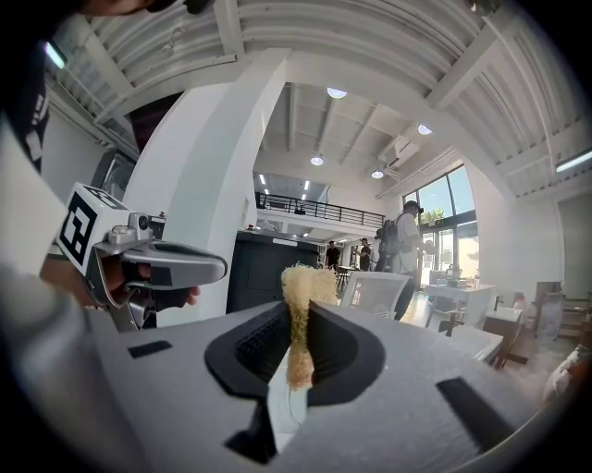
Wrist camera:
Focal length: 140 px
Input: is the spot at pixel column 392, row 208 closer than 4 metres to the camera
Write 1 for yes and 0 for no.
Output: 0
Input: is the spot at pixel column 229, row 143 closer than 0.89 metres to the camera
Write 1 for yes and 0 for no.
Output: 1
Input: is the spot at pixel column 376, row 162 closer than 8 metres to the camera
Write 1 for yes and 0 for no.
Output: 1
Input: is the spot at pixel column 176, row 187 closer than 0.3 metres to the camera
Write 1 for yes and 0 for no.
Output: 0
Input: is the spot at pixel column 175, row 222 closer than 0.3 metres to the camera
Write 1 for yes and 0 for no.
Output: 0
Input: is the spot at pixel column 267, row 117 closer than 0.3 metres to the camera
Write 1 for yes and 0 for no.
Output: 0
